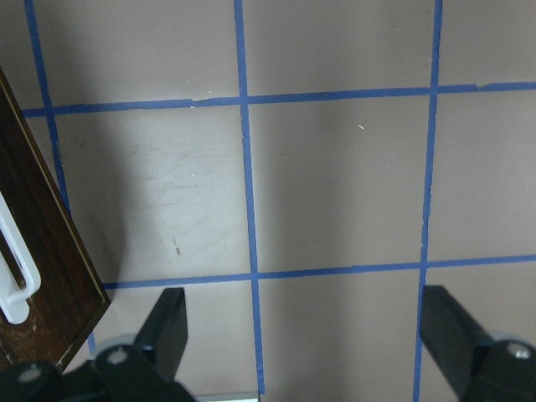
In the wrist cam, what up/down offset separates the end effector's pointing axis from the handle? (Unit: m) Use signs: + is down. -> 0.097
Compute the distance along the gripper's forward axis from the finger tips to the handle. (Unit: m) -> 0.175
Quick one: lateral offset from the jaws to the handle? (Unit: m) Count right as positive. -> -0.253
